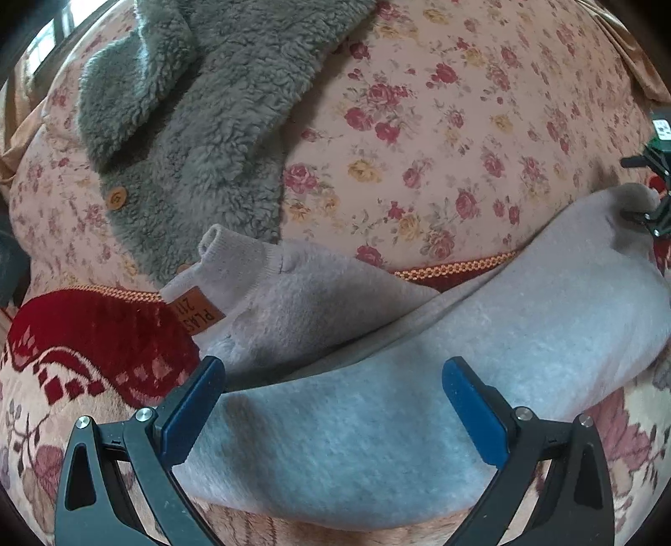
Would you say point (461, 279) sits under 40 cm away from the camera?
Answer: yep
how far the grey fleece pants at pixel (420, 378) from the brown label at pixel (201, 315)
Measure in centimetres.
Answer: 15.9 cm
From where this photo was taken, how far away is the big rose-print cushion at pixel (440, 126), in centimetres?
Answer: 19.7 cm
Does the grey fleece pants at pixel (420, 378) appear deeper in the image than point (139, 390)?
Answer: nope
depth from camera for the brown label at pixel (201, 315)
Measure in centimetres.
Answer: 17.8 cm
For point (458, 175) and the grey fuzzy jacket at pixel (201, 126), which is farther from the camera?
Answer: point (458, 175)
